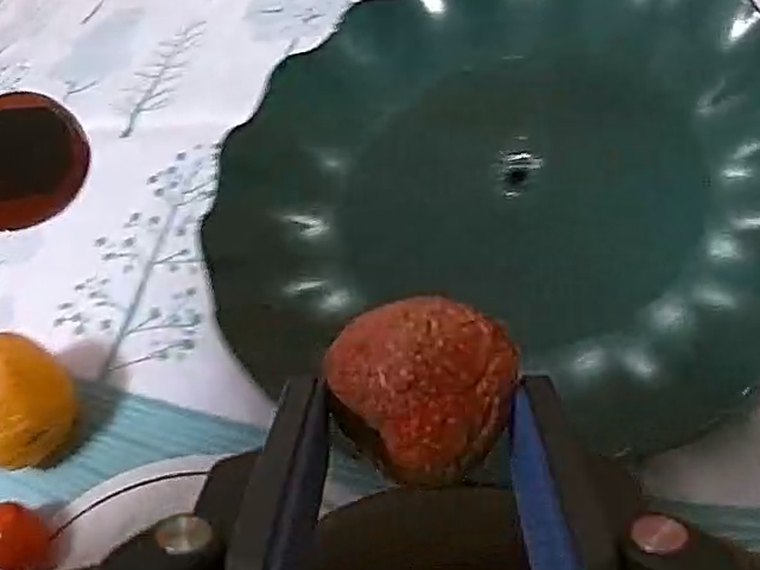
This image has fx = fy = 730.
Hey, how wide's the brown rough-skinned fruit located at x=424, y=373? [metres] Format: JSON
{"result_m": 0.031}
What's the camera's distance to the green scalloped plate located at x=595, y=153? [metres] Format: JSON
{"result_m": 0.267}
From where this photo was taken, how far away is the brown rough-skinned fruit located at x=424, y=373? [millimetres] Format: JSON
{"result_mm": 111}
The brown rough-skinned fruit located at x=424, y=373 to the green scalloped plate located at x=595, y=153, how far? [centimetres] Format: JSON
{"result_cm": 17.6}
